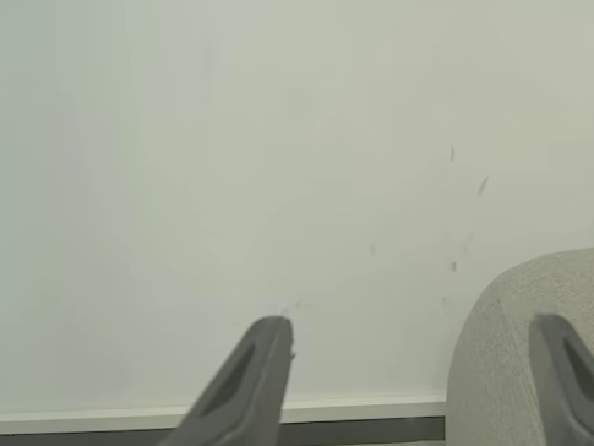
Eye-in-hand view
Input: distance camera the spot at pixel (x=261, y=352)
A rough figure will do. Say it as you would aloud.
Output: ninety-nine millimetres
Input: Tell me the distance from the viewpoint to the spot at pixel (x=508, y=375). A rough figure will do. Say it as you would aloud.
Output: three hundred seventy-three millimetres
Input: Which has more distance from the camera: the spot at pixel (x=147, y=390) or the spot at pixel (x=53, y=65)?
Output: the spot at pixel (x=147, y=390)
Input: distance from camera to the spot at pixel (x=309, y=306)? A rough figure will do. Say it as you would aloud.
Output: six hundred eighty-eight millimetres
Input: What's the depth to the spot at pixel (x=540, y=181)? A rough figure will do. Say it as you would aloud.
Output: five hundred ninety-one millimetres
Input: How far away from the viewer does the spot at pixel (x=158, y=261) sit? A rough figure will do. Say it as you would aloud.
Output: six hundred ninety-nine millimetres
